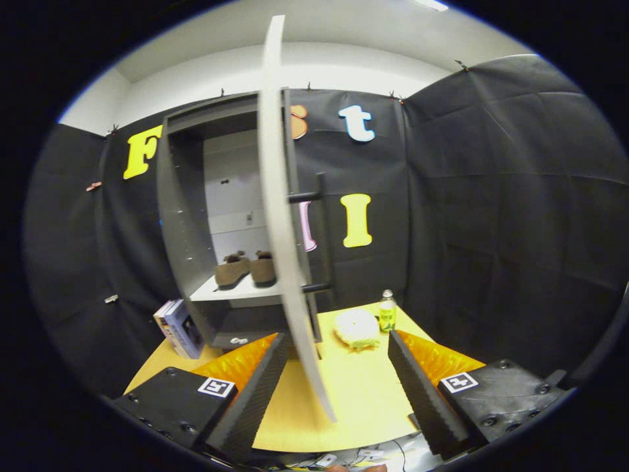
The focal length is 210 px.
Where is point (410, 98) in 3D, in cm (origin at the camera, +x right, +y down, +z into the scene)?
(50.7, -90.3, 88.1)

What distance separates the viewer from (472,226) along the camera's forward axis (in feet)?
2.28

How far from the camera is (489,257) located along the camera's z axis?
24.25 inches

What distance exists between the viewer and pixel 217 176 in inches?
29.19

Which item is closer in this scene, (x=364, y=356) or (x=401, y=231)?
(x=364, y=356)

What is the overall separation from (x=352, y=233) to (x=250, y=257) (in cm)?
51.1

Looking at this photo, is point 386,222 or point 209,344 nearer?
point 209,344

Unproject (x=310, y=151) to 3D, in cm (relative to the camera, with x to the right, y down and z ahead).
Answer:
(-2.5, -46.1, 95.7)

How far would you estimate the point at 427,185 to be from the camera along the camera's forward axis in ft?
3.06

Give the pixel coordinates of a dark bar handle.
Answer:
(323,243)

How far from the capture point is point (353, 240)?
1.05m

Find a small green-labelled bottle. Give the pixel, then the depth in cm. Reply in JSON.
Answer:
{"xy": [387, 311], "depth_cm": 67.0}

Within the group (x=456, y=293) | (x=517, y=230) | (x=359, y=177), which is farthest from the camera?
(x=359, y=177)

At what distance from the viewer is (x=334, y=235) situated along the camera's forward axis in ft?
3.38

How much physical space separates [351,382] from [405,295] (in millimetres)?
840

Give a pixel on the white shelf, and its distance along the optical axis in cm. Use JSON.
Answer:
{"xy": [233, 292], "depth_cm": 55.5}

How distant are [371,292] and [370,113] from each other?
1.15 metres

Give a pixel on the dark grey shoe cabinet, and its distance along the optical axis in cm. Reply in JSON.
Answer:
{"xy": [181, 223], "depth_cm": 56.4}

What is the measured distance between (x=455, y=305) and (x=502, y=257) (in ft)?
1.24

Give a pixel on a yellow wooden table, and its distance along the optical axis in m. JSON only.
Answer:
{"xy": [351, 393], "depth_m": 0.429}

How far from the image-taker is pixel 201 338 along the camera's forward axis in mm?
691

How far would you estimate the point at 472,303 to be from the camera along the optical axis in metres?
0.69
